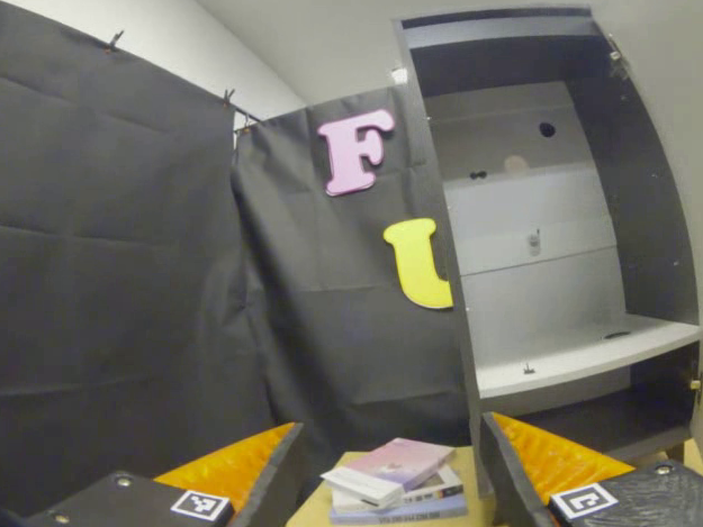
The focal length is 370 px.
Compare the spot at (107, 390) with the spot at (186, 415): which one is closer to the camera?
spot at (107, 390)

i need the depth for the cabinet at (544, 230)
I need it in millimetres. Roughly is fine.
682

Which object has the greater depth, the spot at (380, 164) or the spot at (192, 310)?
spot at (380, 164)

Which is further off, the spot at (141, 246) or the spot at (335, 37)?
spot at (335, 37)

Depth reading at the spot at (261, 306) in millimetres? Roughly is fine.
1181

